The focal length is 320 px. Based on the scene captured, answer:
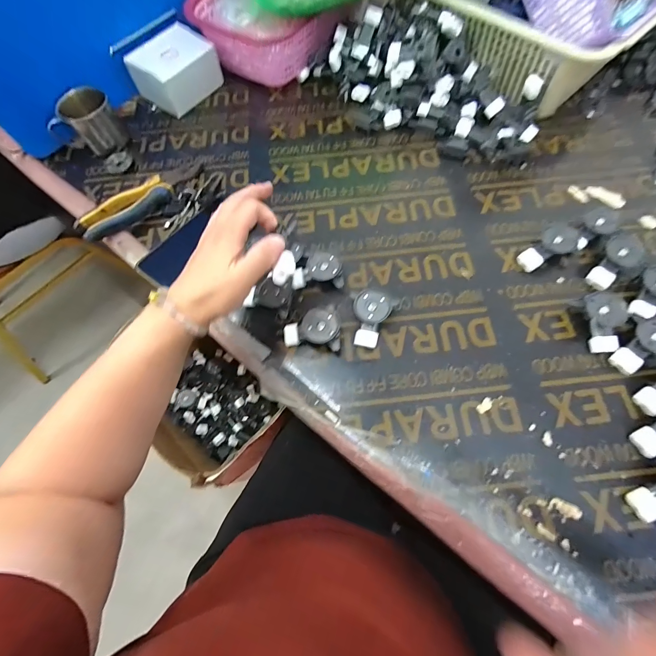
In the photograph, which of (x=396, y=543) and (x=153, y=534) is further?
(x=153, y=534)

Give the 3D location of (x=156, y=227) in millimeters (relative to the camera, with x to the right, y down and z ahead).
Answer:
(-255, -150, 479)

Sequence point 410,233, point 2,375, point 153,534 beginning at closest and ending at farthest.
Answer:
1. point 410,233
2. point 153,534
3. point 2,375

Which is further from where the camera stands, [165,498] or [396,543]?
[165,498]

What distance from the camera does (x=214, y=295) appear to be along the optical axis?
0.29m

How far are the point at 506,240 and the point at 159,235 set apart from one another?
0.49 metres

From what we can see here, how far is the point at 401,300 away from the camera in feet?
1.36

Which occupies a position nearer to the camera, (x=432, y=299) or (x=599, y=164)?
(x=432, y=299)

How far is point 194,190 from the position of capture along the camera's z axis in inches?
18.46

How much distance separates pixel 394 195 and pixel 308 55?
325 millimetres

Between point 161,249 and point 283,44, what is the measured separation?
0.40 meters

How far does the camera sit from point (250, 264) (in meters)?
0.29

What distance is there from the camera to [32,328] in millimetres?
1208

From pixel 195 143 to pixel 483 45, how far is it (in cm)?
47.9

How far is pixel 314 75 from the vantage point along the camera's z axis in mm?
586

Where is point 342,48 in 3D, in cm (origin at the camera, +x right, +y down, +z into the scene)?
(2.3, -45.9, 52.9)

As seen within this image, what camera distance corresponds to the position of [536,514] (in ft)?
1.05

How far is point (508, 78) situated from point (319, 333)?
1.662 ft

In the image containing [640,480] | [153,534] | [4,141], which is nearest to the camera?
[640,480]

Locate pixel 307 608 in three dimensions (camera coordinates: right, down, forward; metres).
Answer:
(-0.018, 0.241, 0.277)

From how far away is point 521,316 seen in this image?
39.9 cm

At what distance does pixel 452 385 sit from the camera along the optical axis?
37.1cm

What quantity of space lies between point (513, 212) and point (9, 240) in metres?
1.08
